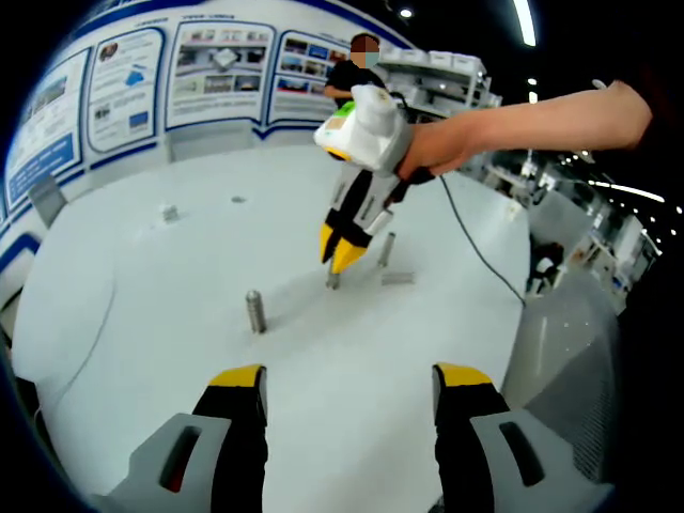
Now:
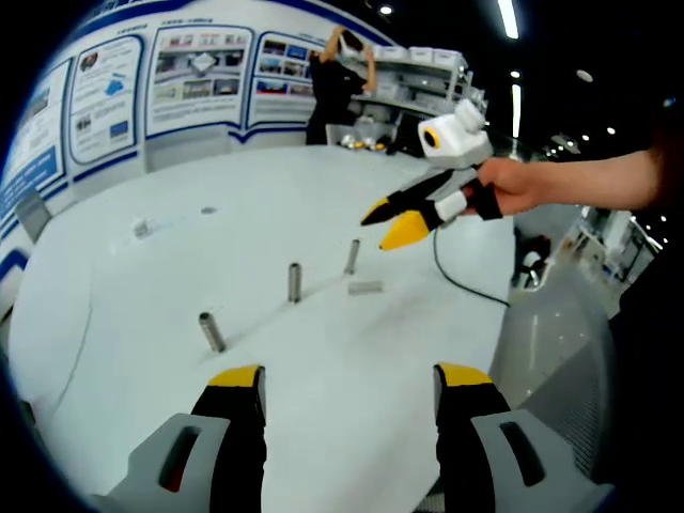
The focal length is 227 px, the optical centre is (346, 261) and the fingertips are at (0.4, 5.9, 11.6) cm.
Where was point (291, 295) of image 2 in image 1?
[329, 281]
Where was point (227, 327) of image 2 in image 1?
[269, 308]
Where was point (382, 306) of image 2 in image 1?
[412, 298]
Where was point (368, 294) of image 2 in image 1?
[399, 285]
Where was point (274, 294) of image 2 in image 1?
[310, 280]
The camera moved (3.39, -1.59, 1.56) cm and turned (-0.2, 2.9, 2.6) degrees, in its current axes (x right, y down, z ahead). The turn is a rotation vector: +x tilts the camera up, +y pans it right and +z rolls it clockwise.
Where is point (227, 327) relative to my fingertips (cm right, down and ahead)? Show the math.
In image 1: (269, 308)
Lens distortion: too large to triangulate
Depth ≈ 23.5 cm
Right of the camera ≈ -14.1 cm
Down from the camera ≈ 7.8 cm
Offset = (right, down, depth) − fingertips = (-14.1, 7.8, 23.5) − (0.4, 5.9, 11.6) = (-14.5, 1.9, 11.9) cm
Between the fingers? no
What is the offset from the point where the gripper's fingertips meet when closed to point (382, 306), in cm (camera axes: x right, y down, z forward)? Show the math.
In image 1: (412, 298)
Lens distortion: too large to triangulate
Depth ≈ 31.1 cm
Right of the camera ≈ 5.1 cm
Down from the camera ≈ 6.3 cm
Offset = (right, down, depth) − fingertips = (5.1, 6.3, 31.1) − (0.4, 5.9, 11.6) = (4.7, 0.4, 19.5) cm
Between the fingers? no
